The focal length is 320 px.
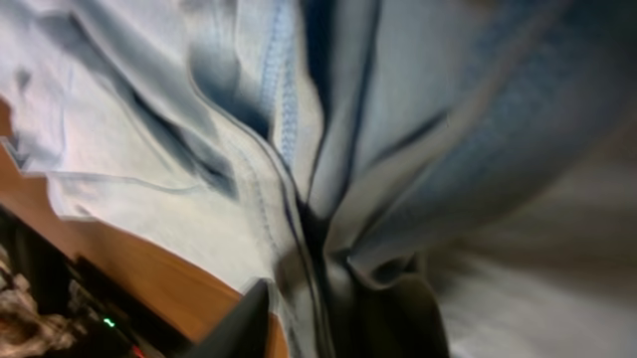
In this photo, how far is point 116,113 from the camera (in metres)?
0.144

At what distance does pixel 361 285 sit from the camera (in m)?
0.096

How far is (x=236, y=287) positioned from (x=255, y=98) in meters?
0.136

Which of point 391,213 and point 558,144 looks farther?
point 391,213

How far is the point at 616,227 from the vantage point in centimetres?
7.4

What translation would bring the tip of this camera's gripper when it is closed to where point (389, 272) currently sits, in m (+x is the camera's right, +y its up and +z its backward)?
(0.023, 0.006, -0.004)

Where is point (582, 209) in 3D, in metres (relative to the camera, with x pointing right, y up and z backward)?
(0.062, -0.007, -0.075)

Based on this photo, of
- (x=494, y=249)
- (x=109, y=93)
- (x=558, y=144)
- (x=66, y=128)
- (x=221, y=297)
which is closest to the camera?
(x=558, y=144)

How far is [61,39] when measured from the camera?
0.139 metres

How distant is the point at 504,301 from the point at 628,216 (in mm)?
42

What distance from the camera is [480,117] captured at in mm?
73

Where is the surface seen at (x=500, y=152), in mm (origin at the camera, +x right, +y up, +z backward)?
(43, 6, -75)

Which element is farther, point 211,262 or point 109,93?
point 211,262

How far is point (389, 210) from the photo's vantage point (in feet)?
0.300

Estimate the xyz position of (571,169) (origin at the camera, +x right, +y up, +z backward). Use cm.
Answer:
(5.7, 0.2, -7.1)

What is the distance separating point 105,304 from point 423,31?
512 millimetres

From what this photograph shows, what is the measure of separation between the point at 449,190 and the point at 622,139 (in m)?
0.035

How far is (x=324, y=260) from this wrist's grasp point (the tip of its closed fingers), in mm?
11

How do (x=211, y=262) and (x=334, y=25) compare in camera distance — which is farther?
(x=211, y=262)

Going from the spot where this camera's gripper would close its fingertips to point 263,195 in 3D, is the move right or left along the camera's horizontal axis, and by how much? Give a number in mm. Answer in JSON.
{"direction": "left", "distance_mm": 18}

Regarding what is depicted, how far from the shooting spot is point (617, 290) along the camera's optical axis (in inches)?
3.24

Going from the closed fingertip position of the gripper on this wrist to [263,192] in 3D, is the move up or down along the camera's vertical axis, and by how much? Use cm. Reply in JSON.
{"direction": "up", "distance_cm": 3.0}

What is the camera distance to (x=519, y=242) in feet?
0.283

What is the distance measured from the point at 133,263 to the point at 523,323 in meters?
0.357

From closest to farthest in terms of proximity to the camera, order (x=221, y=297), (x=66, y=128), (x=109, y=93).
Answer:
(x=109, y=93), (x=66, y=128), (x=221, y=297)

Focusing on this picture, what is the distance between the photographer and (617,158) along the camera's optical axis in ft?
0.219

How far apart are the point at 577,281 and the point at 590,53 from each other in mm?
61
